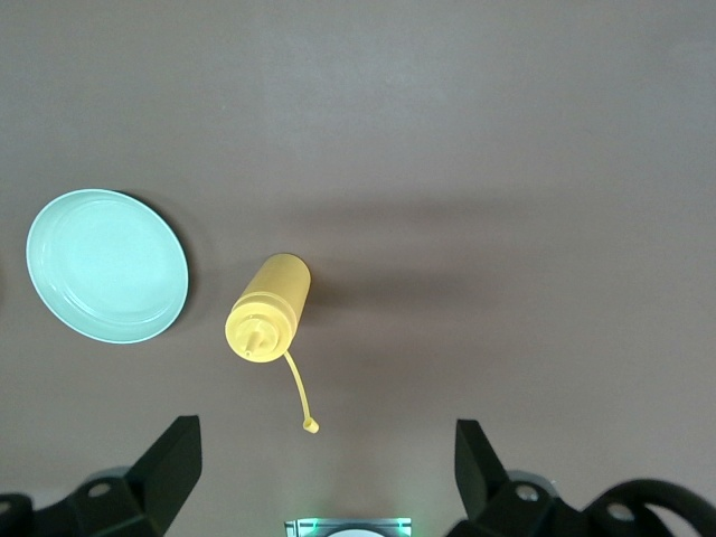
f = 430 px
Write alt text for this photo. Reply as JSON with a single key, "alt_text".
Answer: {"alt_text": "A light blue plate and a yellow squeeze bottle on a plain grey surface, with black gripper fingers at the bottom edge."}
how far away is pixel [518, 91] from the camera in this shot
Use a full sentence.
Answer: The distance between the lens and pixel [518, 91] is 47.7 centimeters.
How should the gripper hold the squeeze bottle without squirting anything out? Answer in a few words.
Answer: Grip its body gently, without squeezing.
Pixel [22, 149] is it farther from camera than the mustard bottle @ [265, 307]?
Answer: Yes.
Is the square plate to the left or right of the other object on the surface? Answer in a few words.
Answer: Left, but the plate is round.
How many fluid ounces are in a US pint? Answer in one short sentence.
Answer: A US pint is 16 US fluid ounces.
